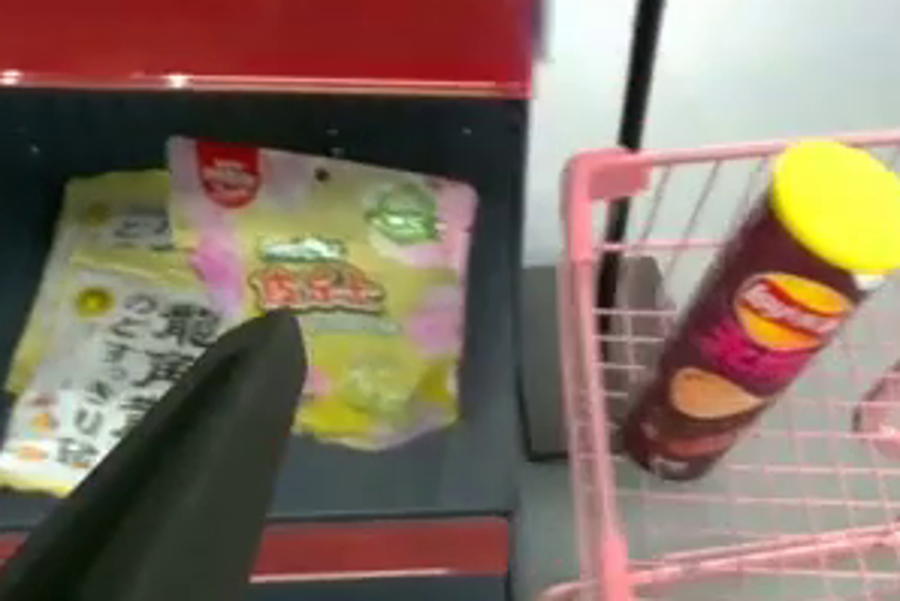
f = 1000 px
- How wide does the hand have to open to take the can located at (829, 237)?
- 0.059 meters
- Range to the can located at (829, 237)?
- 0.408 meters
